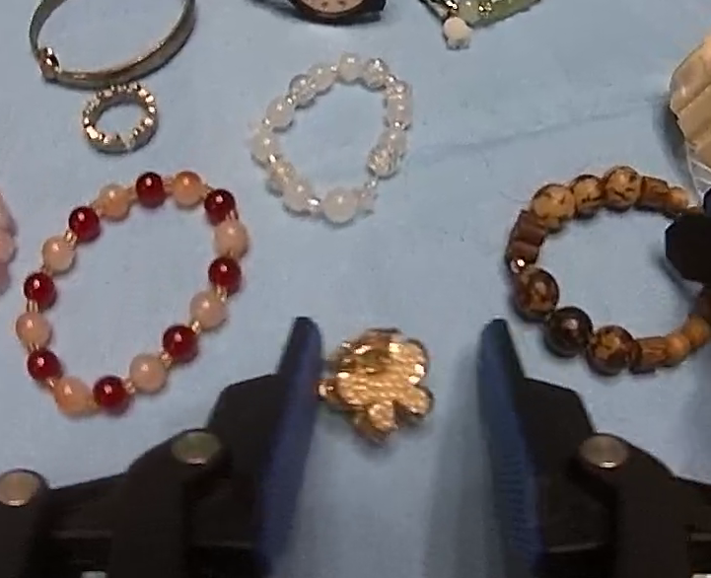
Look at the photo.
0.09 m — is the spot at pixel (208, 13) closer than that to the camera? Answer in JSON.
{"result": false}

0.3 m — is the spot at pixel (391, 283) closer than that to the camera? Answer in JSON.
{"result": true}

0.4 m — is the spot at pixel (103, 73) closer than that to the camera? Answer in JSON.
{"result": true}

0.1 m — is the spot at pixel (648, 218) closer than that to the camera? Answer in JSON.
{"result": false}

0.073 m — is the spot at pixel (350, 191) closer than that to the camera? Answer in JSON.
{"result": false}

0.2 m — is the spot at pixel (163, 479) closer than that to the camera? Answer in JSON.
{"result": true}

